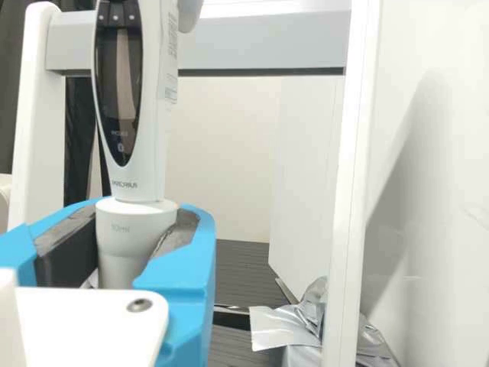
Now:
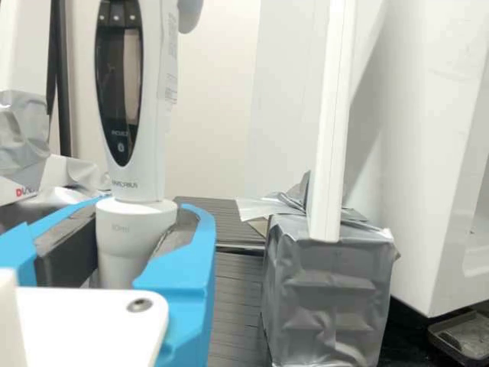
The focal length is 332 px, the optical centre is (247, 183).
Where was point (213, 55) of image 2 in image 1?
[244, 83]
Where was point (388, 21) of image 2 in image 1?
[414, 133]
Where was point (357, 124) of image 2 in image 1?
[381, 232]
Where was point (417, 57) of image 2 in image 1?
[446, 186]
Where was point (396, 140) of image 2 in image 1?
[425, 268]
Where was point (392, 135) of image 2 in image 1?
[419, 261]
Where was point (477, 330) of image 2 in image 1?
out of view
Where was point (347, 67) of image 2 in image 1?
[359, 222]
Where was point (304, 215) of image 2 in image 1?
[319, 347]
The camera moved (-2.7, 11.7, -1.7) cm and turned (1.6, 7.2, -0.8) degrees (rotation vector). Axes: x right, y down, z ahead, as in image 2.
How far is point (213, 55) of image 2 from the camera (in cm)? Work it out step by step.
Match in image 1: (244, 83)
Lens distortion: small
Corrected for the turn = (244, 83) rotated by (-1.6, -7.2, 0.8) degrees = (204, 92)
Shift in y = 92 - 55 = 37 px
Pixels from centre = 92 - 183 = -91 px
Depth = (focal length * move down - pixels from centre * move ahead) / shift = (332 * 11.7 - (-91) * (-1.7)) / 37 = (3884.4 - 154.7) / 37 = 3729.7 / 37 = 100.8 cm
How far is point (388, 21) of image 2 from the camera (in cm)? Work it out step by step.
Match in image 1: (414, 133)
Lens distortion: small
Corrected for the turn = (414, 133) rotated by (-1.6, -7.2, 0.8) degrees = (365, 147)
Shift in y = 147 - 21 = 126 px
Pixels from centre = 147 - 183 = -36 px
Depth = (focal length * move down - pixels from centre * move ahead) / shift = (332 * 11.7 - (-36) * (-1.7)) / 126 = (3884.4 - 61.2) / 126 = 3823.2 / 126 = 30.3 cm
